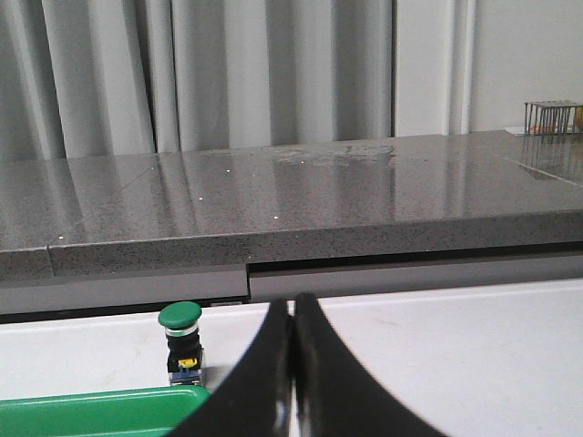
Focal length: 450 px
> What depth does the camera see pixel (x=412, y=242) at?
approx. 53.4 centimetres
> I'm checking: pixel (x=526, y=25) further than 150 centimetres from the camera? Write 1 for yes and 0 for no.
0
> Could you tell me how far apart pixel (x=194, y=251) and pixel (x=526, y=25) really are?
approx. 95.6 centimetres
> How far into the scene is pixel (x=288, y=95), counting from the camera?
approx. 111.2 centimetres
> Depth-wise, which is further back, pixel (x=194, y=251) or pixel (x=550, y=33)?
pixel (x=550, y=33)
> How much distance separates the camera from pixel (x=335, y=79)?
approx. 106.9 centimetres
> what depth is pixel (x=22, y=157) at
approx. 113.1 centimetres
